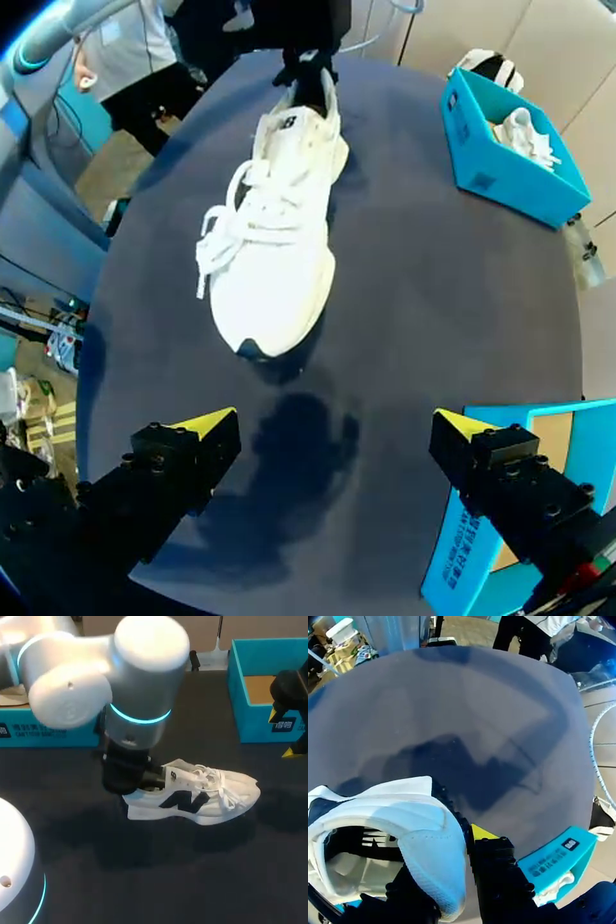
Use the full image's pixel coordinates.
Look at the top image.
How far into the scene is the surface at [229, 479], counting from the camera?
31.1 centimetres
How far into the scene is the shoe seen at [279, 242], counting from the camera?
19.2 centimetres
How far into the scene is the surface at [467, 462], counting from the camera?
7.5 centimetres
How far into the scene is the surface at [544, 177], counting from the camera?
31.3 centimetres
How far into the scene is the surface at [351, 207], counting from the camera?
41.8 centimetres
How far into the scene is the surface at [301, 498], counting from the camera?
30.3 centimetres
